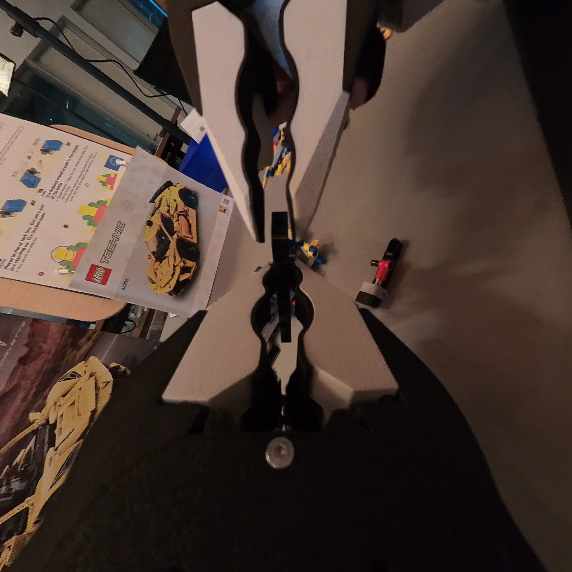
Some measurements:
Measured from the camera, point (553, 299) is 115mm away.
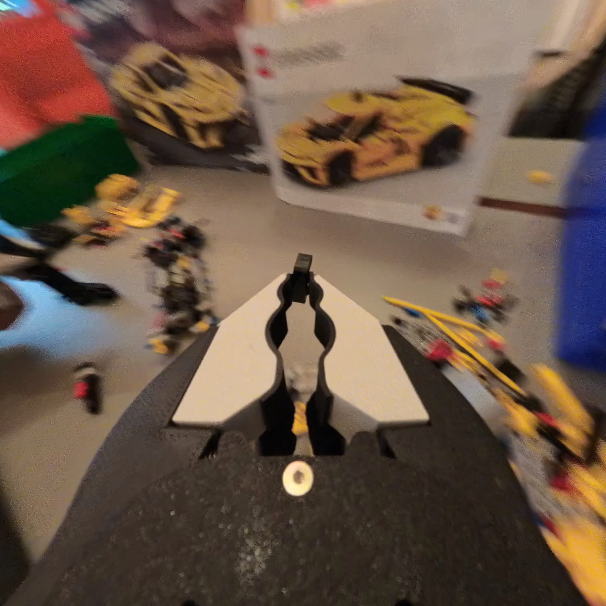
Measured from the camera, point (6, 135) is 667mm away.
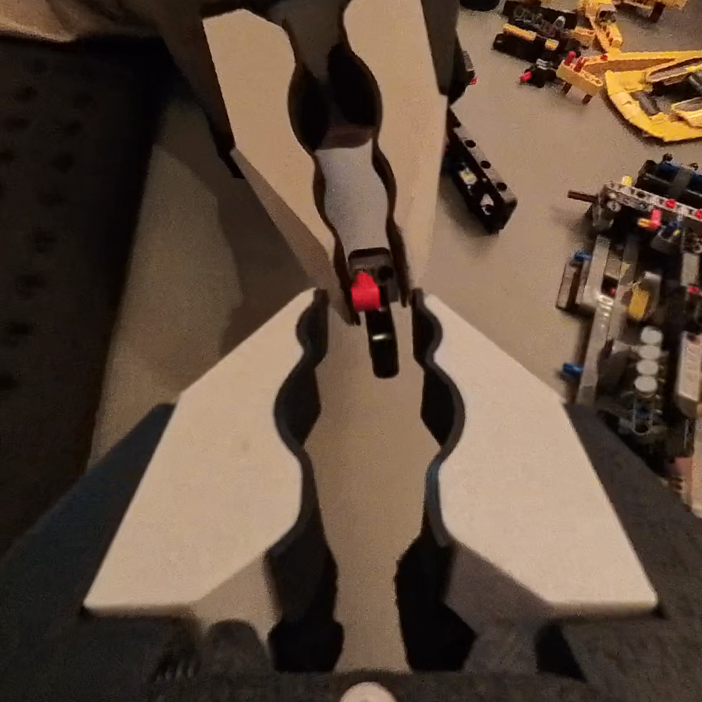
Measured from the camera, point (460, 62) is 182mm away.
